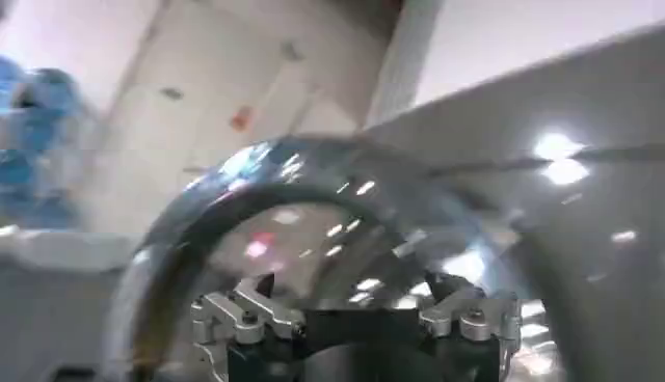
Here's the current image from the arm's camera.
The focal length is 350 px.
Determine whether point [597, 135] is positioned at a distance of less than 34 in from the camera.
yes
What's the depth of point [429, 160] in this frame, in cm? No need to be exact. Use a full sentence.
From the lens, point [429, 160] is about 58 cm away.
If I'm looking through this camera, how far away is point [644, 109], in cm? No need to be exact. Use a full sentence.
From the lens, point [644, 109] is about 34 cm away.
